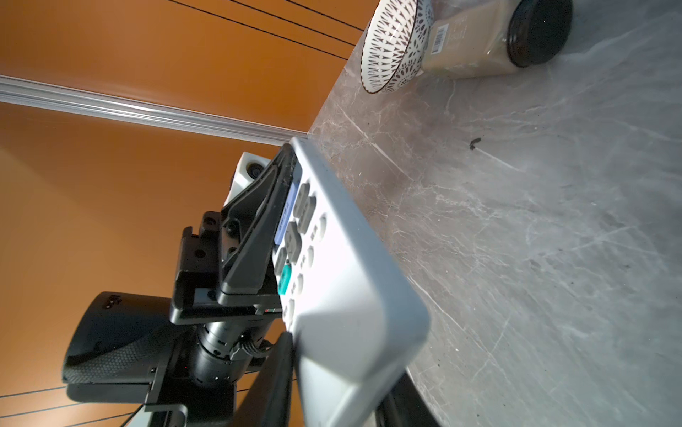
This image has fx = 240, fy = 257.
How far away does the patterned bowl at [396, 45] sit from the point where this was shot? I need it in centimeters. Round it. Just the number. 33
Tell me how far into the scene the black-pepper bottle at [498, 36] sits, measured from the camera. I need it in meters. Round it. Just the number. 0.17
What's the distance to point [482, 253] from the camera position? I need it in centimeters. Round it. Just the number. 22
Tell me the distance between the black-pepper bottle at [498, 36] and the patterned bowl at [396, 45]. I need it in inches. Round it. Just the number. 7
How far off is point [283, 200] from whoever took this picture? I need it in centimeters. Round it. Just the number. 13
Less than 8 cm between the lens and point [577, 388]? No.
